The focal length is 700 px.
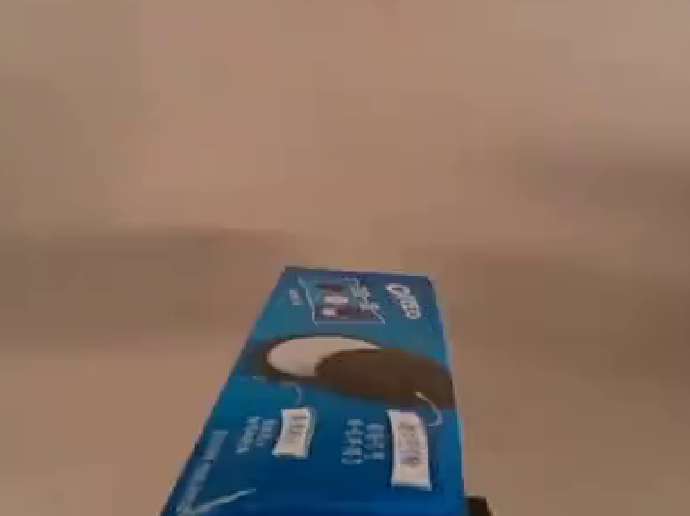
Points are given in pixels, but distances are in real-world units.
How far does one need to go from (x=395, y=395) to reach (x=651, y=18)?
324 millimetres

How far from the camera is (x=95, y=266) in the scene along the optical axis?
1.349 feet

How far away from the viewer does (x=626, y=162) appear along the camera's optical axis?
1.323 ft

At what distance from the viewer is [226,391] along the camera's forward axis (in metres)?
0.15

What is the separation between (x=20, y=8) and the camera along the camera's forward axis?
37.0 cm

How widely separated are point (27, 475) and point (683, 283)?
0.44 meters

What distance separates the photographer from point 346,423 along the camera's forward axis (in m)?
0.13

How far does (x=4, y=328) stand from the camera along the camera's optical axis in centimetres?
42.0

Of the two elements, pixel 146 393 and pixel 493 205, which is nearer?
pixel 493 205

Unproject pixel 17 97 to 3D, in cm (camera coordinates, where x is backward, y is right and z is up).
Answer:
(-38.2, -17.5, 8.5)

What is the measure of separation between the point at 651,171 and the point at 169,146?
0.28m

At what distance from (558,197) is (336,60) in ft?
0.49

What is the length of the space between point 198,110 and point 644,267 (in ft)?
0.92

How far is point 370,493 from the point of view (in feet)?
0.36

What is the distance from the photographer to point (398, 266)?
0.42m

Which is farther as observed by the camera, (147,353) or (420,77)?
(147,353)

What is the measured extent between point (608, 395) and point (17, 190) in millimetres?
382

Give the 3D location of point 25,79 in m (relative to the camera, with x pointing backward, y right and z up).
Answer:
(-0.380, -0.169, 0.094)

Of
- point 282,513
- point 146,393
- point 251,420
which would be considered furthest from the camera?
point 146,393

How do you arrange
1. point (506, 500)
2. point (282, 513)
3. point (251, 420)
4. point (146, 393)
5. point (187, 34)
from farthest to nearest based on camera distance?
point (506, 500)
point (146, 393)
point (187, 34)
point (251, 420)
point (282, 513)

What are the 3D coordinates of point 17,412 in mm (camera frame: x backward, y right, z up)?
(-436, -205, -97)

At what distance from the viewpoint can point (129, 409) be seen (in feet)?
1.44

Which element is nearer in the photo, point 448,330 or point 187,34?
point 187,34
